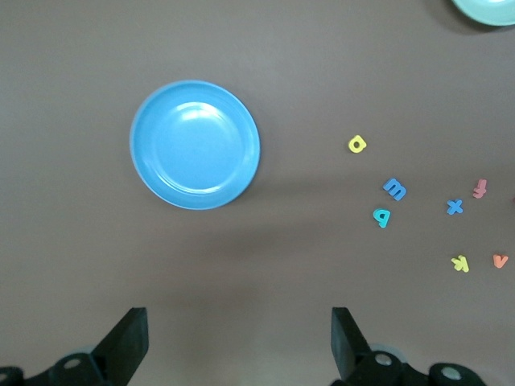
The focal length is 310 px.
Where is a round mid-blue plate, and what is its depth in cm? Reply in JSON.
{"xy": [195, 137], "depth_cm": 49.3}
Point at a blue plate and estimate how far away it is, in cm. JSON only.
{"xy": [484, 14], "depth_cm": 45.7}
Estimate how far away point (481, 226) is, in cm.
54.8
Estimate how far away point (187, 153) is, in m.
0.50
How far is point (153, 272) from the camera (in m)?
0.55
